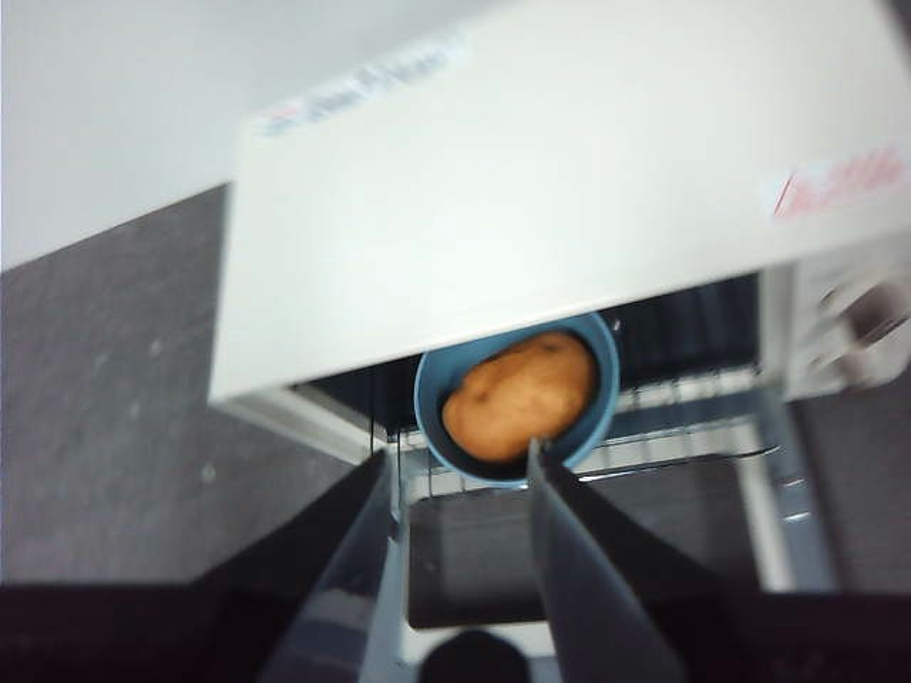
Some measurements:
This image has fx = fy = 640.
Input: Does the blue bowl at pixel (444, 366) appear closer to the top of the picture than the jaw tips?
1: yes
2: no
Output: 1: yes
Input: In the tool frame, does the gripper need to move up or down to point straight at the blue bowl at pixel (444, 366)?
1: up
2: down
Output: 2: down
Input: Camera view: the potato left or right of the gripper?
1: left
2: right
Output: 2: right
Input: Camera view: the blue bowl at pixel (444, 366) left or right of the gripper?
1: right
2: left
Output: 2: left
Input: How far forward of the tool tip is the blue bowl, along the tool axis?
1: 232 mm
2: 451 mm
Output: 1: 232 mm
